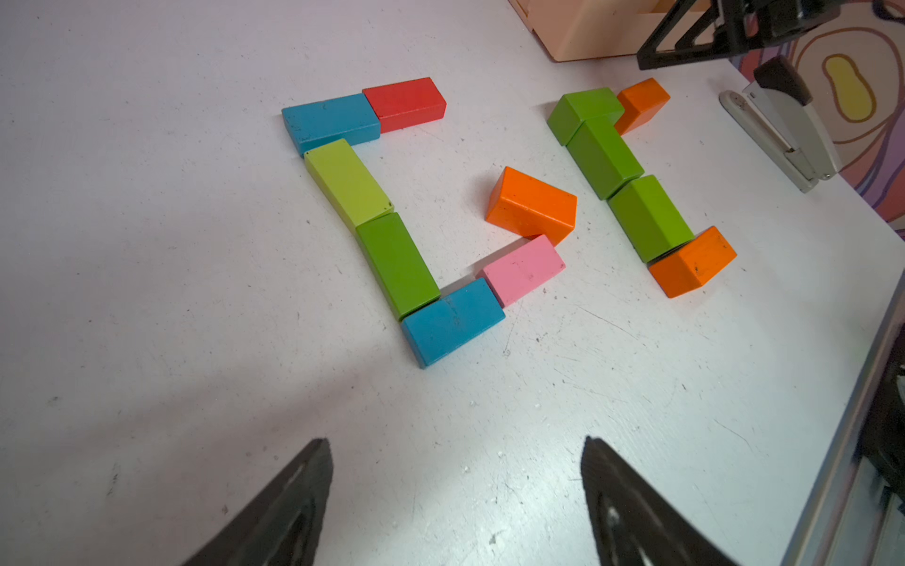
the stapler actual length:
13.5 centimetres.
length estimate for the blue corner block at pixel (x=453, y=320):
6.0 centimetres.
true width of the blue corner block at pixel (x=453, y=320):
2.9 centimetres.
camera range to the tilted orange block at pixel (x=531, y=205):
22.3 centimetres.
